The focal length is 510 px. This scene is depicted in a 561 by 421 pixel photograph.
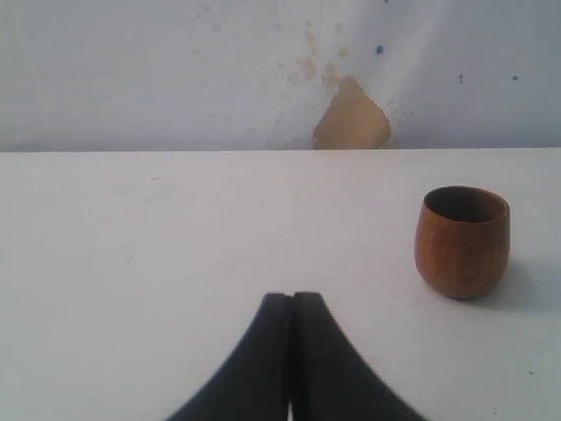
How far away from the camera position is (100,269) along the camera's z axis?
18.98 inches

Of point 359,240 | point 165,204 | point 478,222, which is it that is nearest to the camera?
point 478,222

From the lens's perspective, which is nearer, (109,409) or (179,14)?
(109,409)

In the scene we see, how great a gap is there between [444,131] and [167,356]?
0.482 meters

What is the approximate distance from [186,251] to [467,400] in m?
0.278

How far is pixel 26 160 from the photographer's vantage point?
2.351 feet

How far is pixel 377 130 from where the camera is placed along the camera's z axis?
689 millimetres

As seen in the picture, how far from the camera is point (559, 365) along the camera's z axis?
0.361 m

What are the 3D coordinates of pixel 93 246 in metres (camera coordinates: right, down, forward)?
(-0.188, 0.036, 0.515)

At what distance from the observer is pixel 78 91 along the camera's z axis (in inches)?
27.59

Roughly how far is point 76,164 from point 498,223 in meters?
0.545

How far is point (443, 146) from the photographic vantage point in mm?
702

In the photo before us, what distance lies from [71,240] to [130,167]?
0.575 feet

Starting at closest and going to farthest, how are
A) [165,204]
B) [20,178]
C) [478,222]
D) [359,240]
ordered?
[478,222] < [359,240] < [165,204] < [20,178]

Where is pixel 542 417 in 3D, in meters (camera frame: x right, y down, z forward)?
(0.166, 0.131, 0.330)

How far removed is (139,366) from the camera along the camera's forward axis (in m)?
0.380

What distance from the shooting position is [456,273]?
15.64 inches

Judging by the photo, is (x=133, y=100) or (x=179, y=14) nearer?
(x=179, y=14)

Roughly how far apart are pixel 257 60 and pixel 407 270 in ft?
1.129

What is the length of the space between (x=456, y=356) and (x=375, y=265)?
0.115 m

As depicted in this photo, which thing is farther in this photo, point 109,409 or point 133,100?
point 133,100

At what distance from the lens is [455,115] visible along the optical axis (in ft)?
2.205

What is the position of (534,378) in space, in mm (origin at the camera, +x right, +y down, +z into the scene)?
(173, 114, 354)
